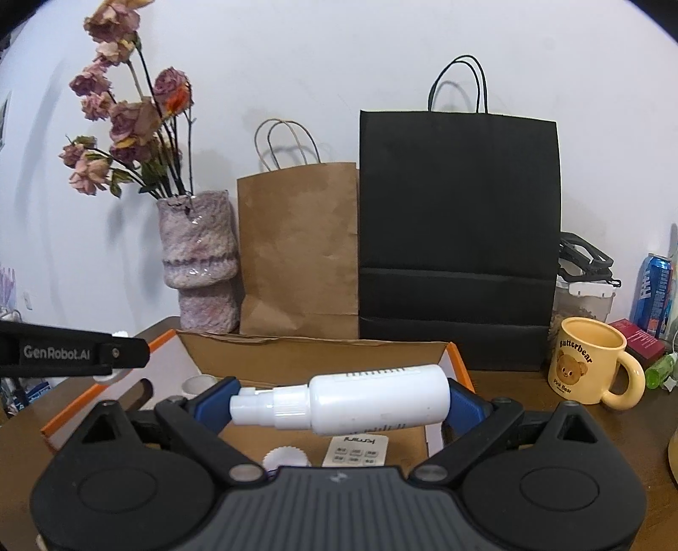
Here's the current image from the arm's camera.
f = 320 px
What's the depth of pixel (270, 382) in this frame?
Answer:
I'd estimate 362 mm.
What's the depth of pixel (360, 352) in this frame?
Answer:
I'd estimate 328 mm.
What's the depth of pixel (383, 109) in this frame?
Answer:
I'd estimate 412 mm.
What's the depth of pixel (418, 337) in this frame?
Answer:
I'd estimate 396 mm.
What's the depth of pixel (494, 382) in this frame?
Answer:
I'd estimate 354 mm.
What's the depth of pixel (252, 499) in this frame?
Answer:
I'd estimate 47 mm.
